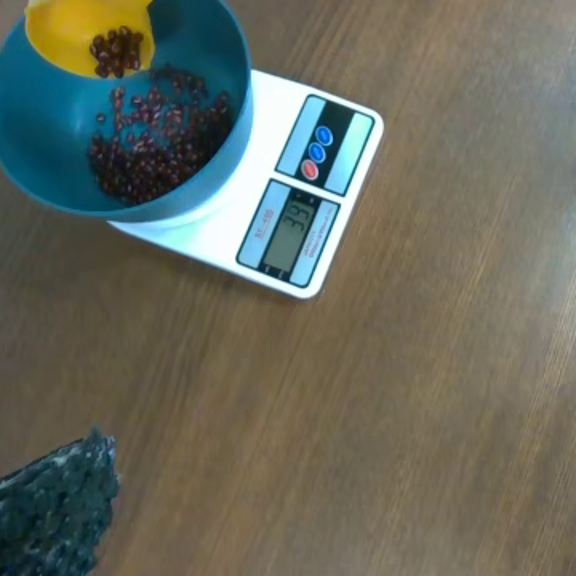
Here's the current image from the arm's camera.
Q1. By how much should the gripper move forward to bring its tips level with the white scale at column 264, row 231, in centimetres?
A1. 28.4 cm

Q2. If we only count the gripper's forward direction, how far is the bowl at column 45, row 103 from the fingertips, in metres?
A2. 0.303 m

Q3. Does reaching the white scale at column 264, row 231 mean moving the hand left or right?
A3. left

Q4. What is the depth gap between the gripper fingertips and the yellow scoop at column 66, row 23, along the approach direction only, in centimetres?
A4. 25.4 cm

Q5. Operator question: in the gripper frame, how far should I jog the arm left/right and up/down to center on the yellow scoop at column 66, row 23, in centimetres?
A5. left: 16.7 cm, up: 7.9 cm

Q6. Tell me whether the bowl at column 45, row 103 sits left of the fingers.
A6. yes

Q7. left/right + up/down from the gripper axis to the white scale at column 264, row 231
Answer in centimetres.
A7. left: 7.2 cm, down: 5.5 cm

